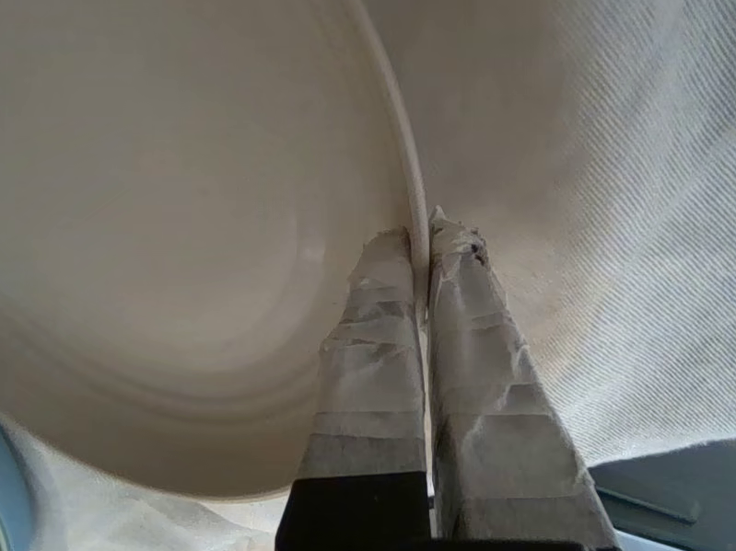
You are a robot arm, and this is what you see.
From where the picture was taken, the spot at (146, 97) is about 175 mm away.
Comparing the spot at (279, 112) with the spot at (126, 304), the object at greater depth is the spot at (126, 304).
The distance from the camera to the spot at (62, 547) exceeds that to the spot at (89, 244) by 73 mm.
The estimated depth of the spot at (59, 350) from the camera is 216 mm.
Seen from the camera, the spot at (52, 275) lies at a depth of 210 mm.
